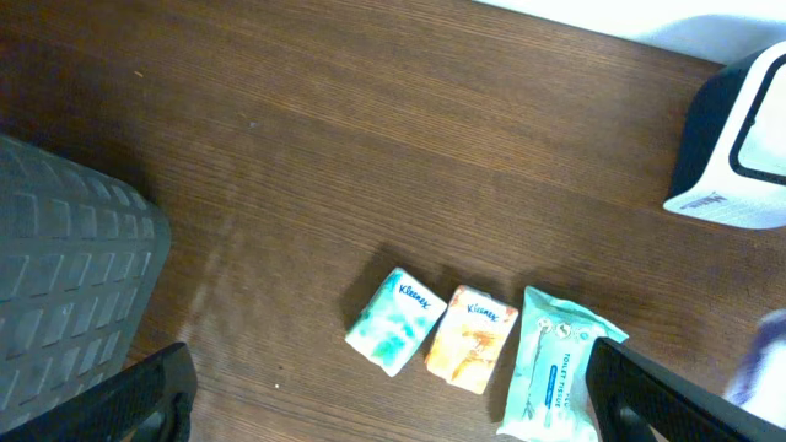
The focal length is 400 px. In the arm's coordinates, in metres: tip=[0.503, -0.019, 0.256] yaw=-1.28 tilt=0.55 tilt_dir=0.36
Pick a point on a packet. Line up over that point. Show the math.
Packet: at (402, 312)
Spot straight below the gripper: (406, 290)
Offset right in the image ~ -0.004 m
Offset up in the image ~ -0.019 m
Image right, in the arm's axes = (cos(yaw), sin(yaw)) = (cos(-1.28), sin(-1.28)) = (0.287, -0.958)
Image up, in the arm's axes = (-sin(yaw), cos(yaw)) = (0.958, 0.287)
Move = offset right * image right + offset up * image up = -0.004 * (0.287, -0.958) + (-0.019) * (0.958, 0.287) = (-0.019, -0.002) m
New position = tip + move = (0.503, -0.019) + (-0.019, -0.002) = (0.484, -0.021) m
Distance to move = sqrt((-0.019)**2 + (-0.002)**2) = 0.019 m
Lined up before moving (within 0.02 m)? 0.019 < 0.02, so yes
